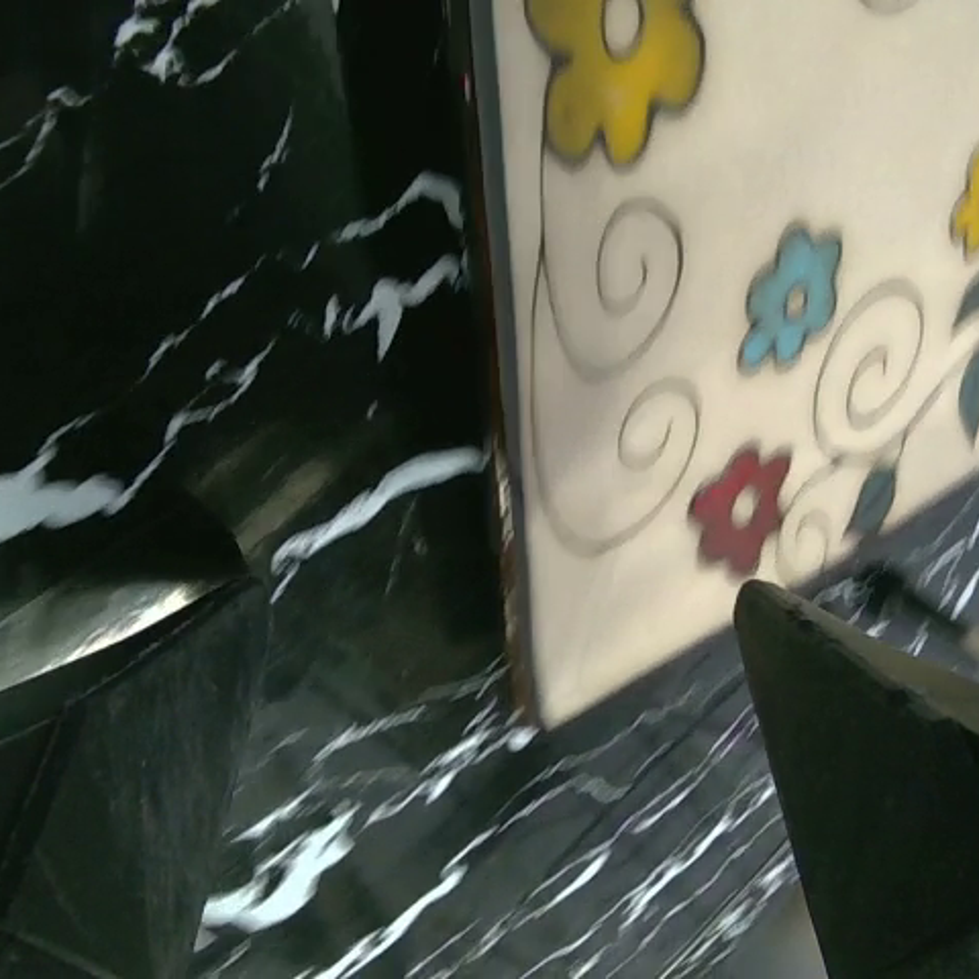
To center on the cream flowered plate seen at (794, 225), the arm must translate right.
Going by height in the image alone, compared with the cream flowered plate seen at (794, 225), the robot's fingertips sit lower.
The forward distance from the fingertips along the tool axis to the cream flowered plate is 8.5 cm.
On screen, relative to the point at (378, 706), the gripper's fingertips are higher.
